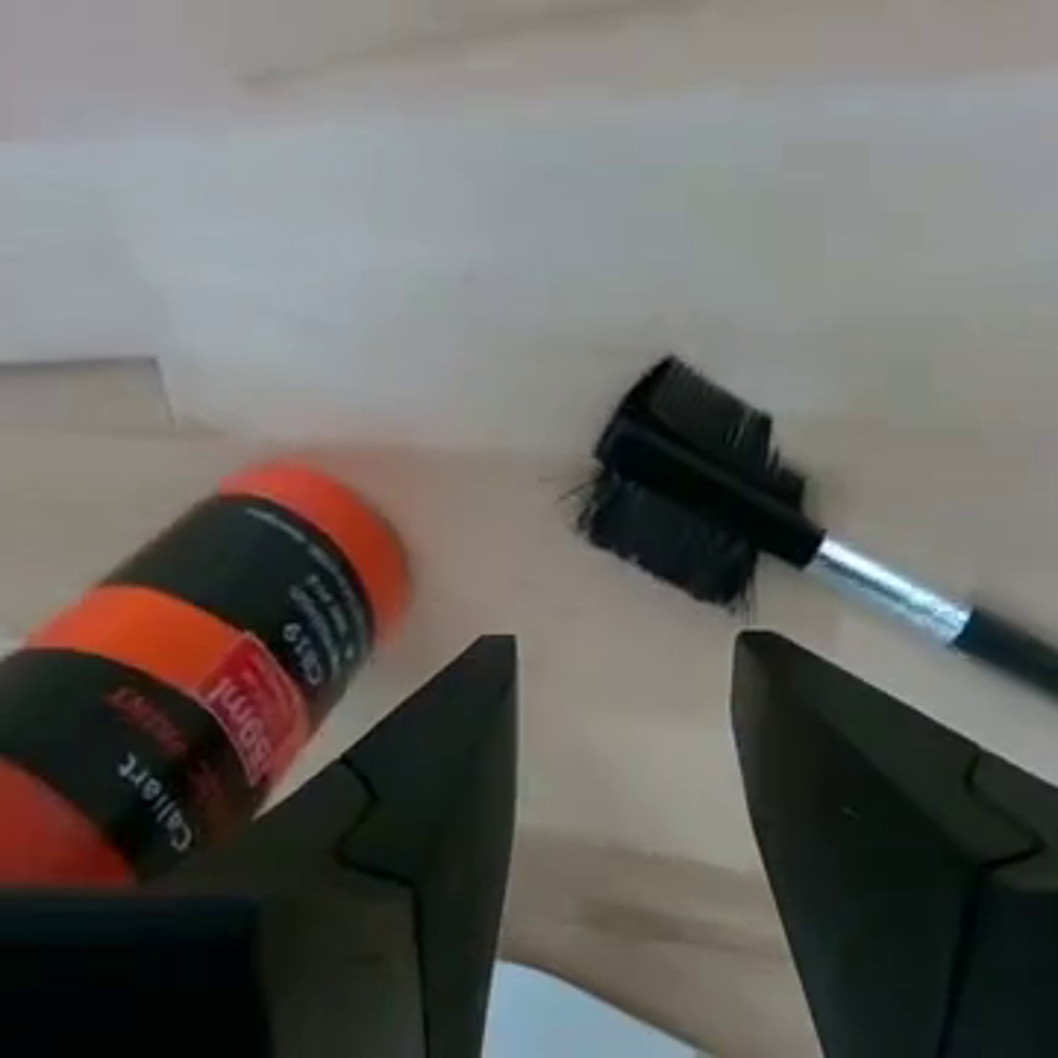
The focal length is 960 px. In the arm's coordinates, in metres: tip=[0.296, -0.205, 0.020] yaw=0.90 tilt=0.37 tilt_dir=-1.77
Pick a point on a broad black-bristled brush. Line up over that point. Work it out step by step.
Broad black-bristled brush: at (692, 498)
Where the gripper would land: (688, 579)
Offset right in the picture ≈ 0.000 m
Offset up in the picture ≈ 0.013 m
Picture right, in the arm's axes = (cos(yaw), sin(yaw)) = (cos(0.90), sin(0.90)) = (0.622, 0.783)
Picture up, in the arm's axes = (-sin(yaw), cos(yaw)) = (-0.783, 0.622)
Move = offset right · picture right + offset up · picture up = 0.000 · (0.622, 0.783) + 0.013 · (-0.783, 0.622) = (-0.010, 0.008) m
Target = tip + move = (0.296, -0.205) + (-0.010, 0.008) = (0.286, -0.197) m
Distance to move = √((-0.010)² + 0.008²) = 0.013 m
Lined up before the move (within 0.02 m)? 0.013 < 0.02, so yes
